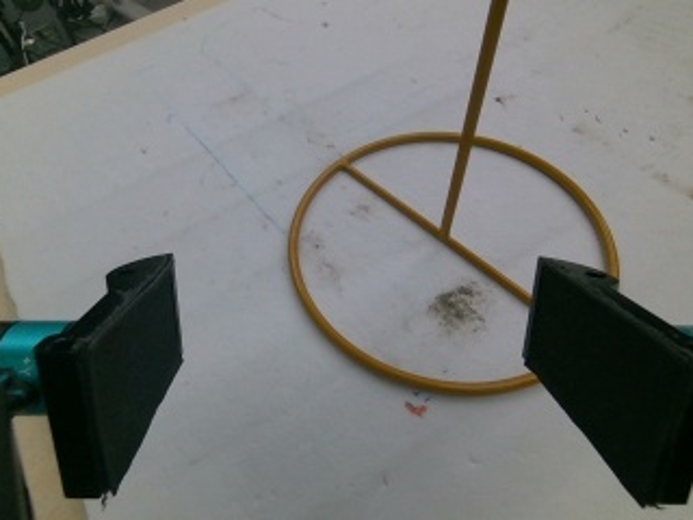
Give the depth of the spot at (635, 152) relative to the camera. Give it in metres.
The camera is 0.283 m from the spot at (635, 152).
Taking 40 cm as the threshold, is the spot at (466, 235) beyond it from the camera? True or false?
False.
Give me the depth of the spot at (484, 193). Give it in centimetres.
The spot at (484, 193) sits about 26.8 cm away.
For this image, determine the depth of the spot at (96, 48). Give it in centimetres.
Estimated at 38.7 cm.
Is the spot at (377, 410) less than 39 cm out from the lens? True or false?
True.
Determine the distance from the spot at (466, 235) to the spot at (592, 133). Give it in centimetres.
roughly 11.4 cm
